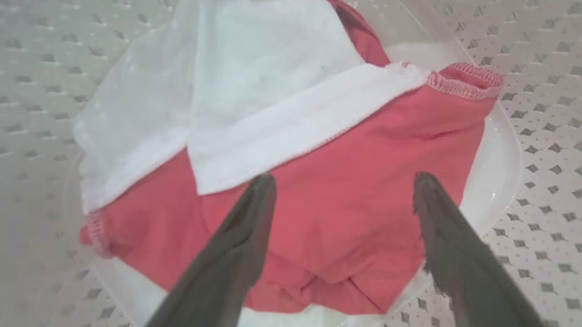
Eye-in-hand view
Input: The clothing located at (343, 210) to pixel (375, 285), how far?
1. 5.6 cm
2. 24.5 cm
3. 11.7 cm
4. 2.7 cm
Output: 1
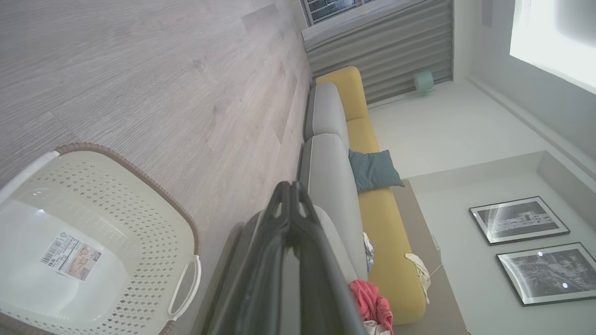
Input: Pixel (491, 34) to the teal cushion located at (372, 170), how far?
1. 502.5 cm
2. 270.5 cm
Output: 2
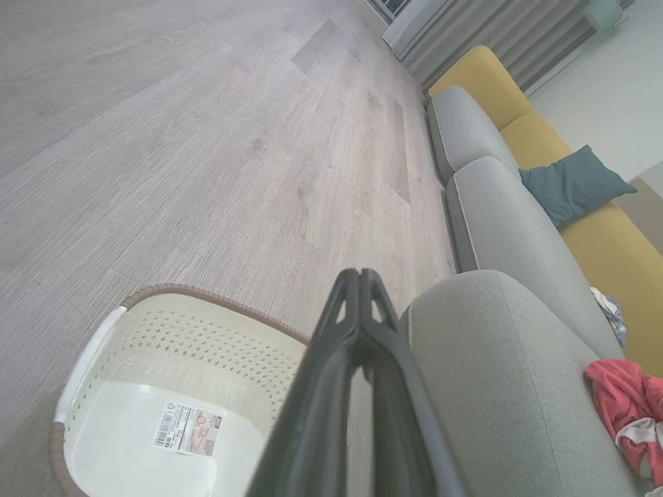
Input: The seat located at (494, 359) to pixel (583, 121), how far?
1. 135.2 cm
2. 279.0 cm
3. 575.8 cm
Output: 2
